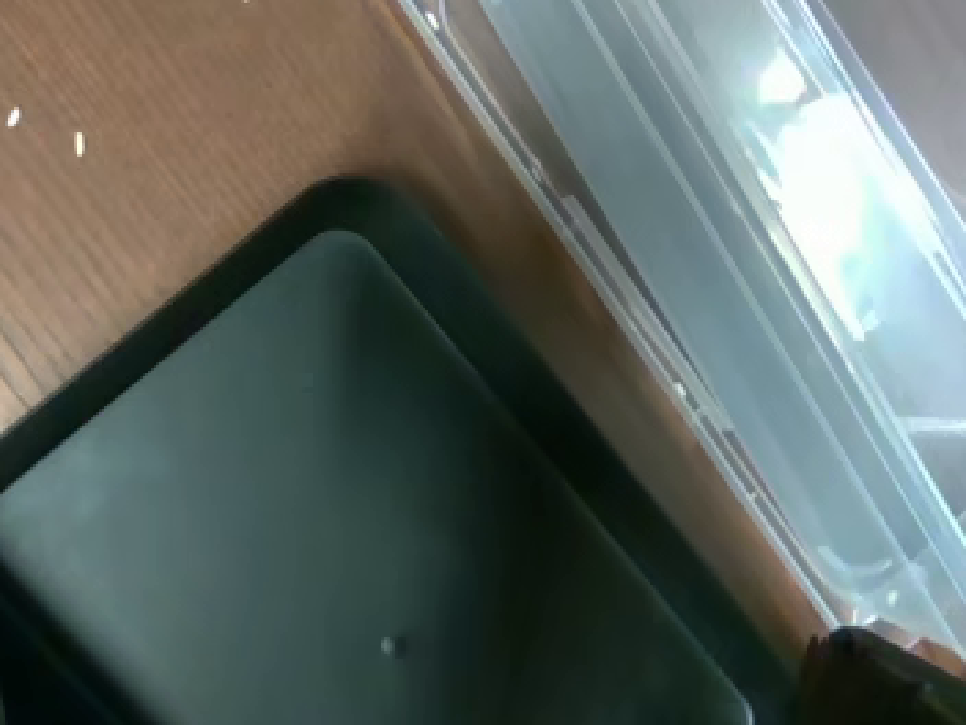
<question>The black tray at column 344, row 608 within 50cm of the fingers' ends?</question>
<answer>yes</answer>
